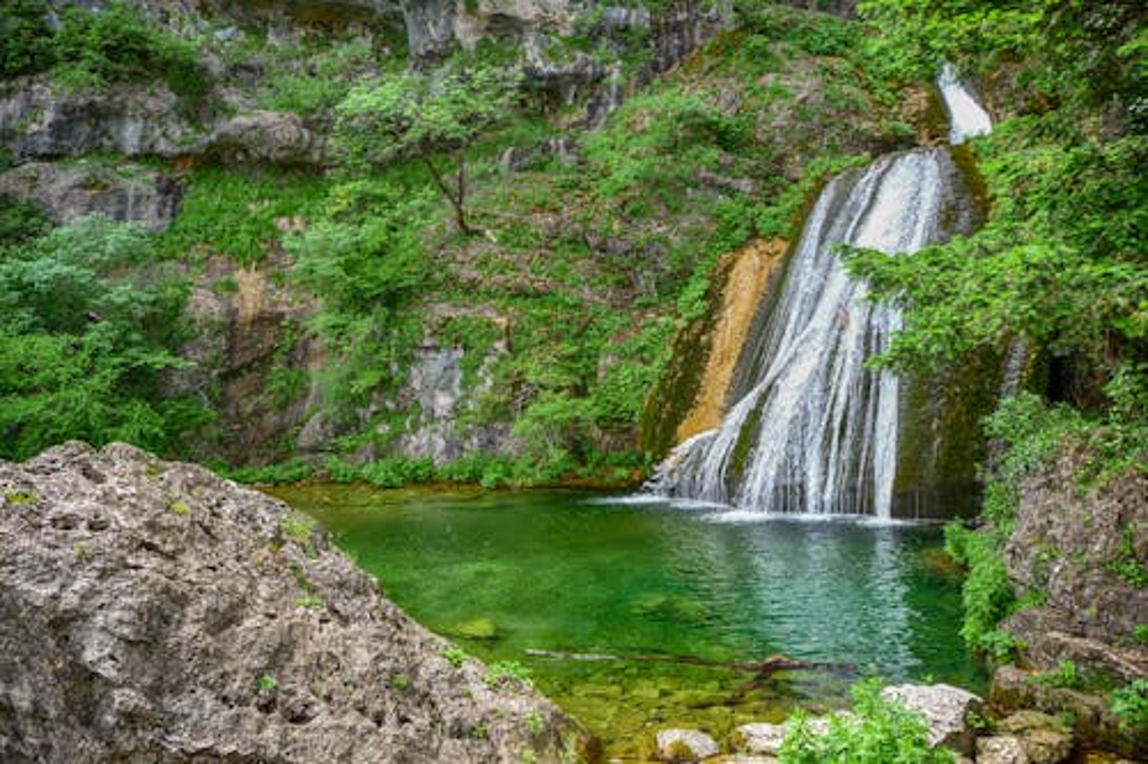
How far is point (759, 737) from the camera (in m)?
5.199
